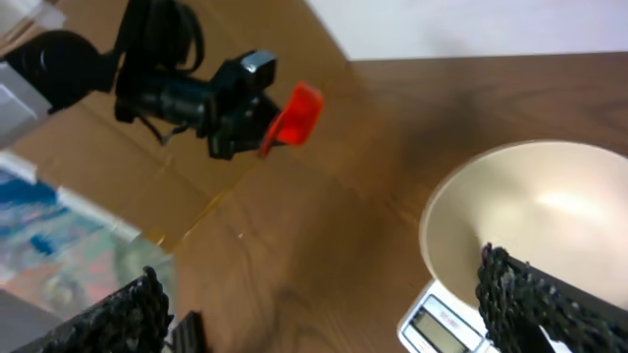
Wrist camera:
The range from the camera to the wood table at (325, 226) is 56.9 cm.
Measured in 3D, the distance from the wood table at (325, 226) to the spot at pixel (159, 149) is 56.0 cm.
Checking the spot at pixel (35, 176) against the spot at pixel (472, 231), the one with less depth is the spot at pixel (472, 231).
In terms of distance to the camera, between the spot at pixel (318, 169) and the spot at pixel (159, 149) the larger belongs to the spot at pixel (159, 149).
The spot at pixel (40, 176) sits 77.5 cm from the camera.
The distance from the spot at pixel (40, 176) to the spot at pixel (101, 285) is 34.7 cm.
